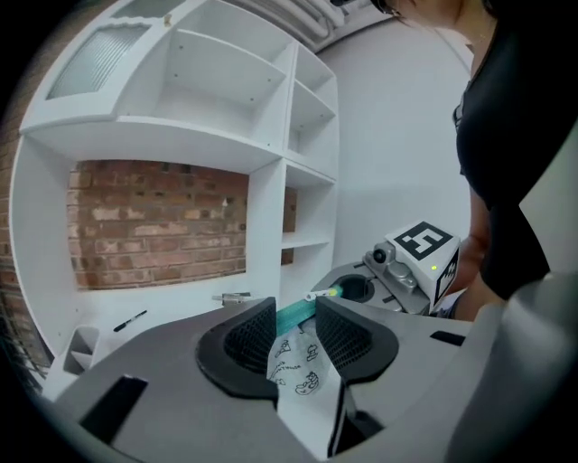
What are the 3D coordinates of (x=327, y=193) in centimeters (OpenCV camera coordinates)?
(15.0, -16.5, 57.3)

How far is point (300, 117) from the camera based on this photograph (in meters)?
0.55

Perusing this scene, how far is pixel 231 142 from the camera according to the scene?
272mm

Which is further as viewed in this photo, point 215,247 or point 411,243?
point 215,247

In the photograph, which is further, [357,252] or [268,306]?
[357,252]

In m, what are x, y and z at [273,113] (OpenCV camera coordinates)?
(-0.066, -0.394, 0.373)

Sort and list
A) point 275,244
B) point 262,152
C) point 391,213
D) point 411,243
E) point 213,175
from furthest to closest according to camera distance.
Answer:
point 391,213, point 213,175, point 275,244, point 262,152, point 411,243

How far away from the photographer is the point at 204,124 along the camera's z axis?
38.3cm

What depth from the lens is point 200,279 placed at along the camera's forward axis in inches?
20.21

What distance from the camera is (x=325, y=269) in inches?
23.31

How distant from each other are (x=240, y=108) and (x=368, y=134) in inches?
25.97

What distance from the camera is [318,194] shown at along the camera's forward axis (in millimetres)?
609

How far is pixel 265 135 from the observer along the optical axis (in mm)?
402

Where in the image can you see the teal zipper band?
(293, 316)

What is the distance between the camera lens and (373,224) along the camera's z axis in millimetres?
626

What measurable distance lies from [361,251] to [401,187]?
0.38 meters

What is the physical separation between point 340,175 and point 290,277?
646 millimetres

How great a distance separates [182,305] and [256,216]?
0.44 m
